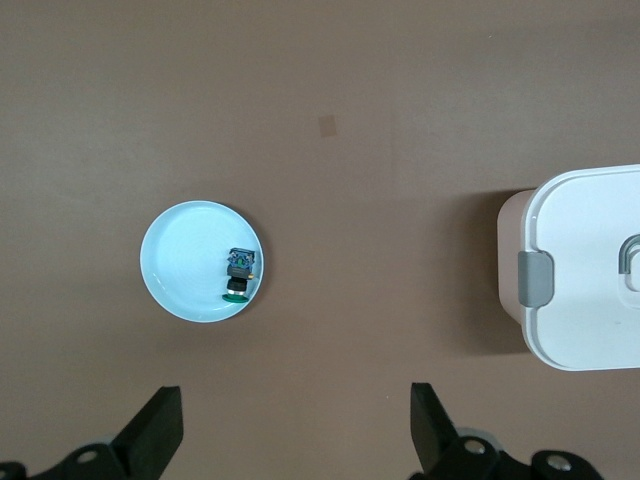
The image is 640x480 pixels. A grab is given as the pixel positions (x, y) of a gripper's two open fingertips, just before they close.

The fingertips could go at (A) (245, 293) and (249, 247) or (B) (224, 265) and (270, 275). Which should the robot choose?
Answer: B

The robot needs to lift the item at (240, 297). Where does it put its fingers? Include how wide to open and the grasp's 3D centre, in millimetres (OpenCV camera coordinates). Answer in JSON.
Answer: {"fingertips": [[220, 288], [238, 318]], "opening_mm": 55, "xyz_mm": [-144, 91, 596]}

